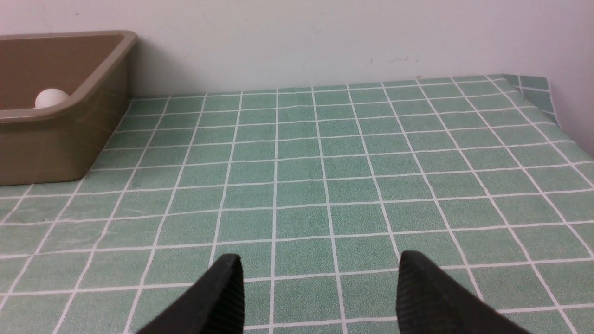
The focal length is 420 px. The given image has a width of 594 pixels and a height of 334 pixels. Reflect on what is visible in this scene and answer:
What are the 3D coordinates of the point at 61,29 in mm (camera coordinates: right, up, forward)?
(-301, 179, 519)

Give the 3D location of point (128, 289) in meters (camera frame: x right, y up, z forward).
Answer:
(-0.128, -0.083, 0.305)

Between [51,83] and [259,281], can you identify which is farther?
[51,83]

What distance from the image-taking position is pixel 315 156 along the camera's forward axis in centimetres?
43.7

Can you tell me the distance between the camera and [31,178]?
1.334ft

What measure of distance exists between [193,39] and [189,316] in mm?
506

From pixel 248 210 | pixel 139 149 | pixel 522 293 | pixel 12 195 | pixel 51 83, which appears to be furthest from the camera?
pixel 51 83

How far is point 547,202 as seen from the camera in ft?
1.197

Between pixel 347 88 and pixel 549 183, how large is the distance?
0.274m

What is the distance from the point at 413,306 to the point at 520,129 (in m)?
0.425

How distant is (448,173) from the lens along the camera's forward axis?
0.403m

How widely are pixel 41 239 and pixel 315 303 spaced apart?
0.775 ft

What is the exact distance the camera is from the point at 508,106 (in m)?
0.505

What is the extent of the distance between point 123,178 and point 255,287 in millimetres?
201

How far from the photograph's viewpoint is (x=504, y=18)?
1.775 ft

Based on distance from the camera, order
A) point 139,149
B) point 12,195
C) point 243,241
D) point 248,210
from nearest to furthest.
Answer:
point 243,241
point 248,210
point 12,195
point 139,149

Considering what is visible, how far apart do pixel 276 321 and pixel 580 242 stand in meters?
0.239

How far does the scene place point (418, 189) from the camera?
38.5 centimetres

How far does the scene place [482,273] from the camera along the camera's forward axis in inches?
11.95

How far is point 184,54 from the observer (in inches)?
21.47

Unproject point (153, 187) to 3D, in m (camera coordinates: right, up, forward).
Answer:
(-0.146, -0.012, 0.403)

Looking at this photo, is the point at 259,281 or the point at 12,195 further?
the point at 12,195

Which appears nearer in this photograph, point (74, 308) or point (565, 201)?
point (74, 308)
